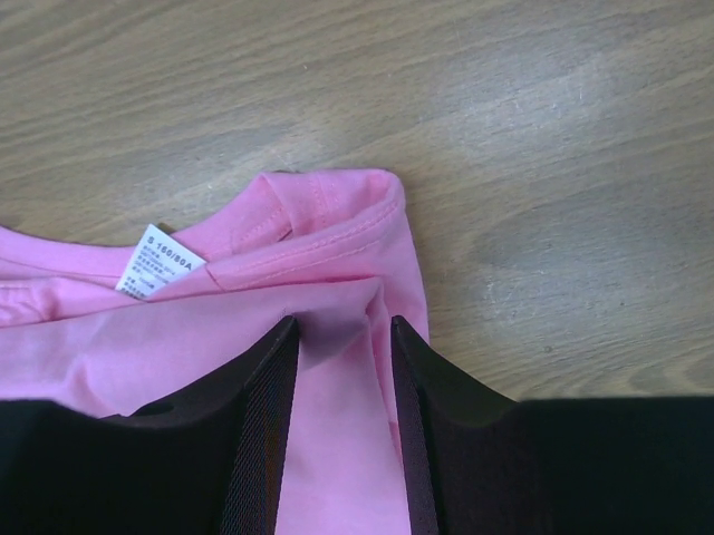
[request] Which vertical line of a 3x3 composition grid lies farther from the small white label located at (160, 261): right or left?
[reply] right
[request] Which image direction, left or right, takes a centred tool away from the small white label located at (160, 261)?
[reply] right
